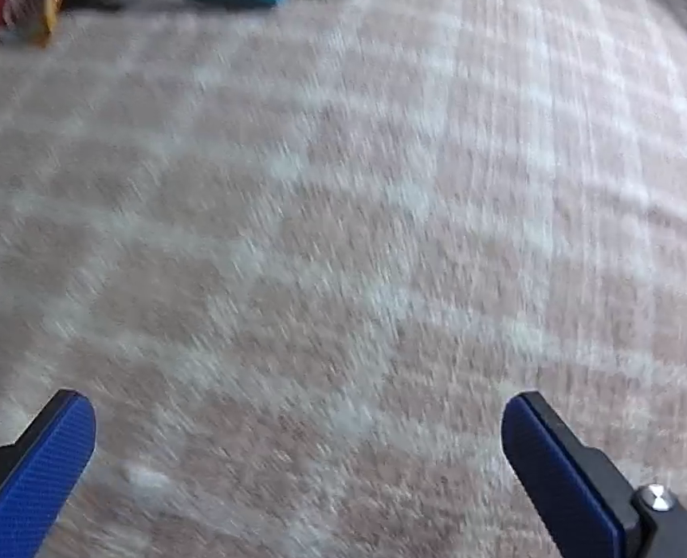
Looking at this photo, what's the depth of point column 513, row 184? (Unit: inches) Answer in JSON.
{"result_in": 7.2}

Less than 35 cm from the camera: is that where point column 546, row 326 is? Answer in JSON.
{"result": true}

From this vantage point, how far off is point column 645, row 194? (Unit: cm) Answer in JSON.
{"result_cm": 18.8}

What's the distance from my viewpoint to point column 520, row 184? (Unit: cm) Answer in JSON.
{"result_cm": 18.2}

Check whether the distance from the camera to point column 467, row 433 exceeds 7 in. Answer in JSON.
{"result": false}

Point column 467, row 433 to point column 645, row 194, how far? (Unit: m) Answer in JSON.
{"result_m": 0.137}

